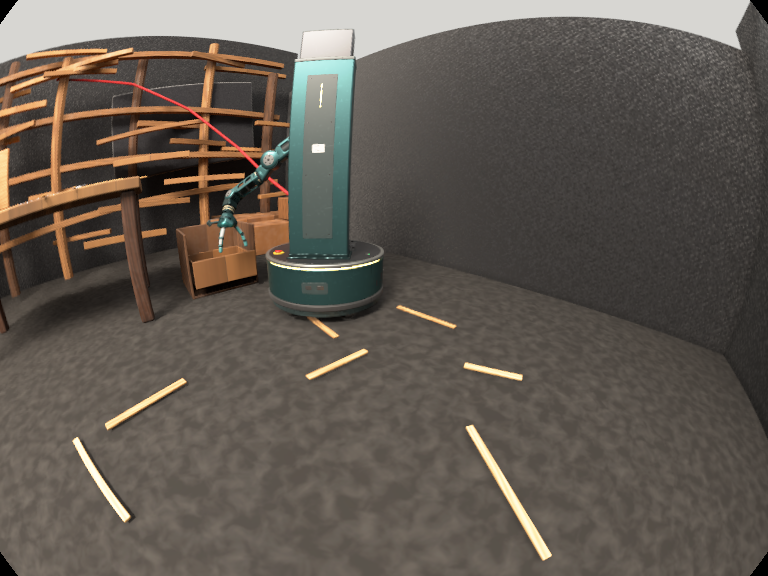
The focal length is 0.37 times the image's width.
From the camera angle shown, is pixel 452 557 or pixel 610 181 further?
pixel 610 181

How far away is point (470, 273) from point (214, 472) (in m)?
1.765

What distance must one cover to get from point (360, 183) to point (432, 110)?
0.908m

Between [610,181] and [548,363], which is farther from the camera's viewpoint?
[610,181]

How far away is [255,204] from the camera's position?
117.12 inches

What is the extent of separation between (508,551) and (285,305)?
3.450ft

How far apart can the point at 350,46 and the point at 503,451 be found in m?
1.384

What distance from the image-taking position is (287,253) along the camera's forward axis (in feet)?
3.735

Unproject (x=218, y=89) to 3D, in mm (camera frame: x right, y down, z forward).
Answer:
(-1598, -1917, 1899)

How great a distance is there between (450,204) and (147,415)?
192.4cm

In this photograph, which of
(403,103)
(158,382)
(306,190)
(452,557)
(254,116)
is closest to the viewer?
(452,557)

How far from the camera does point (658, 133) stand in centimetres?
79.1

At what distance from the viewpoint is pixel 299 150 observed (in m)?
0.920

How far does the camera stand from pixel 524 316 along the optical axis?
1.217 meters

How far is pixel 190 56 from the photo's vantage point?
4.702 feet

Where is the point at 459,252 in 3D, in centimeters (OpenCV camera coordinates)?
(51.4, -24.2, 185.7)

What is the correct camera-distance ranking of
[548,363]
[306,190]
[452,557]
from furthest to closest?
[306,190]
[548,363]
[452,557]

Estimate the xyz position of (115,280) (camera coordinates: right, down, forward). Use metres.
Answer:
(-2.015, -0.056, 1.422)

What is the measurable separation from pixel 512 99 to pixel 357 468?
6.265 feet

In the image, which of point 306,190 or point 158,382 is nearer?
point 158,382

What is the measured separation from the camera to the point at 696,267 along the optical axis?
80.9 centimetres

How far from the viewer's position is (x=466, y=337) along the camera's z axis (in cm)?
103.0

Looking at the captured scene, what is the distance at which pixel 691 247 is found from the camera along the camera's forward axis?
2.676 ft
